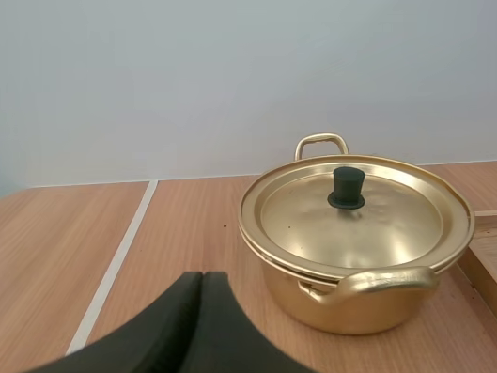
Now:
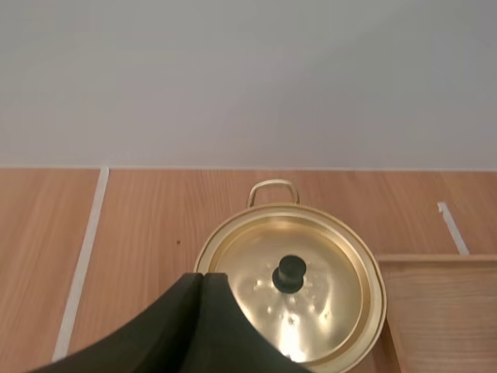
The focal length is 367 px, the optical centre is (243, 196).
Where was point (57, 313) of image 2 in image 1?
[93, 284]
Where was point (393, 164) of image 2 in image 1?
[450, 155]
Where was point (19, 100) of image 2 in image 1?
[83, 106]
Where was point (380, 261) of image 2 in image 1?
hidden
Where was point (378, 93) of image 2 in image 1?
[415, 65]
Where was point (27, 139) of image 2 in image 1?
[86, 150]
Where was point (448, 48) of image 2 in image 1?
[477, 5]
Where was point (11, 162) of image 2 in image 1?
[69, 179]
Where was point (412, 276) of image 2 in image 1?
out of view
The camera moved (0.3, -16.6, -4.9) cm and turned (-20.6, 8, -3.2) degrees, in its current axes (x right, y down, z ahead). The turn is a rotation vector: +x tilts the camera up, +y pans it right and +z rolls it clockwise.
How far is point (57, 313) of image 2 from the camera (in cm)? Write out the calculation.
Same point in image 1: (93, 284)
Lens distortion: small
Without the rotation = (93, 284) rotated by (20.6, -8, 3.2) degrees = (31, 141)
Shift in y = 141 - 313 = -172 px
Pixels from centre = 141 - 196 = -55 px
Depth = (focal length × move down - pixels from centre × move ahead) / shift = (367 × (-16.6) - (-55) × (-4.9)) / (-172) = (-6092.2 - 269.5) / (-172) = -6361.7 / (-172) = 37.0 cm
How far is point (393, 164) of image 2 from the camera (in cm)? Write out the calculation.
Same point in image 1: (450, 155)
Lens distortion: small
Without the rotation = (450, 155) rotated by (20.6, -8, 3.2) degrees = (410, 29)
Shift in y = 29 - 164 = -135 px
Pixels from centre = 29 - 196 = -167 px
Depth = (focal length × move down - pixels from centre × move ahead) / shift = (367 × (-16.6) - (-167) × (-4.9)) / (-135) = (-6092.2 - 818.3) / (-135) = -6910.5 / (-135) = 51.2 cm
